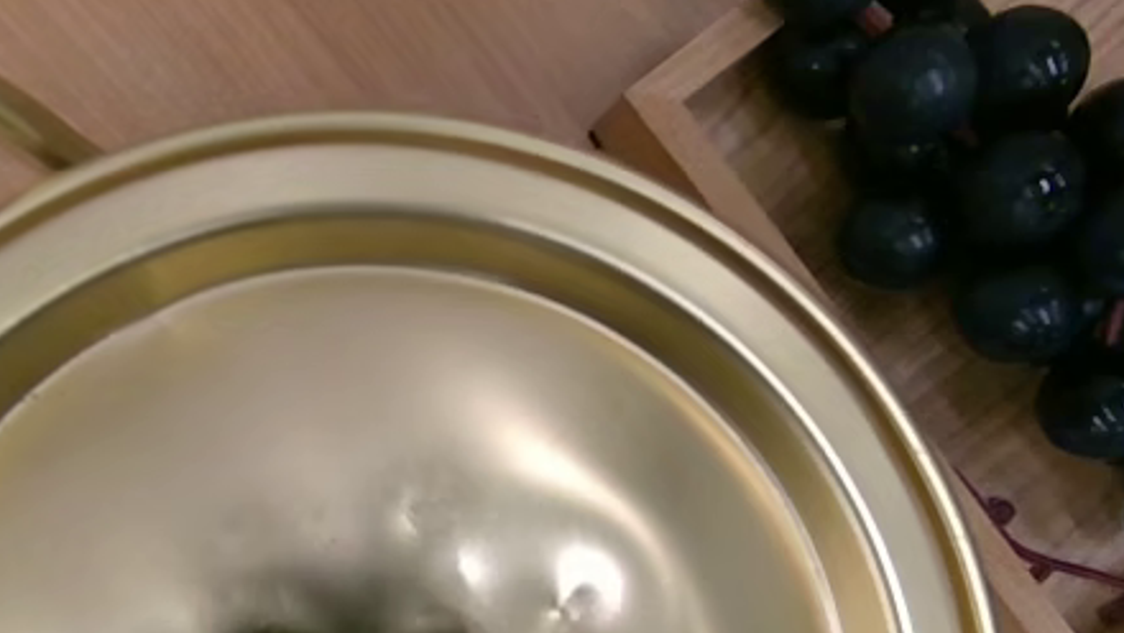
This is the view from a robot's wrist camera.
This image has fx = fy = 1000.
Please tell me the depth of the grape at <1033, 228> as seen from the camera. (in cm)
16.9 cm
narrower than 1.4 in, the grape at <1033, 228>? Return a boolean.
True
